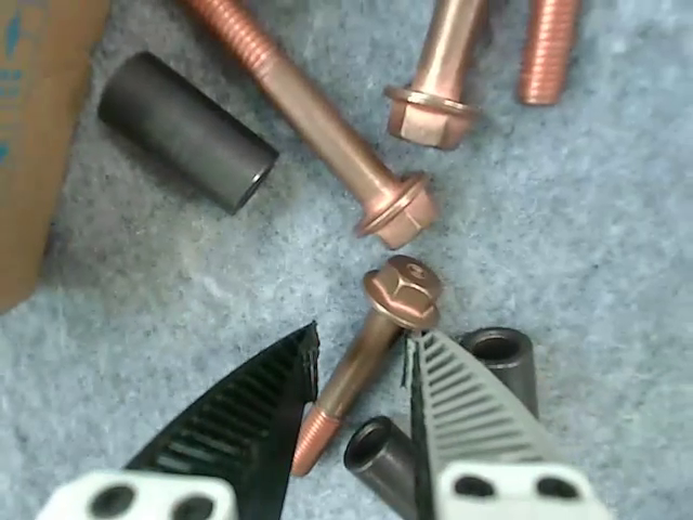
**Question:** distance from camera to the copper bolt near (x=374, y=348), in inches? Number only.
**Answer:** 4.8

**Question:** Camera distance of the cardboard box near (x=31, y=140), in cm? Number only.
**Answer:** 9.7

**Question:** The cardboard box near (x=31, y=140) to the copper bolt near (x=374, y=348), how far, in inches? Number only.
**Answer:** 3.4

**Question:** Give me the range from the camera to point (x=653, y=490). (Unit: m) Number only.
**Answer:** 0.142

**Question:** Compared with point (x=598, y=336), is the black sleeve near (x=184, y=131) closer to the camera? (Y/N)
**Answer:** Y

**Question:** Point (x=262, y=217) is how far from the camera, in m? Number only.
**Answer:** 0.118

